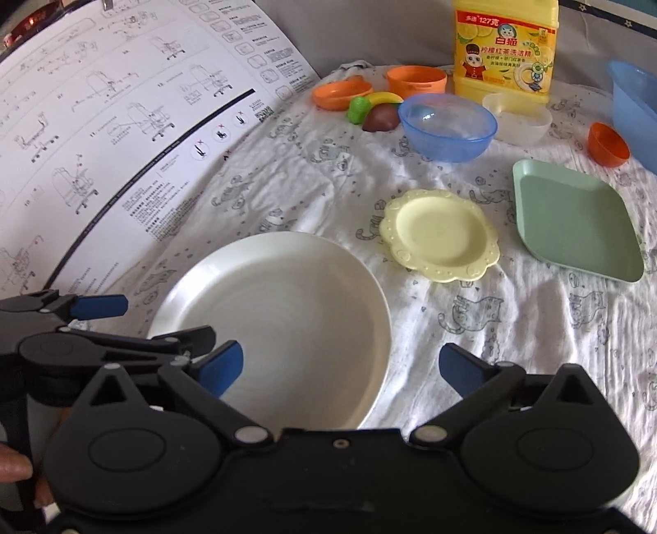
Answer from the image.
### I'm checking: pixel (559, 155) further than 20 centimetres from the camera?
yep

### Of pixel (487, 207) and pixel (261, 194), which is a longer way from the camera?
pixel (261, 194)

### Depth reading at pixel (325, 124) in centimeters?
38.5 centimetres

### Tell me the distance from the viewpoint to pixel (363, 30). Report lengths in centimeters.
48.1 centimetres

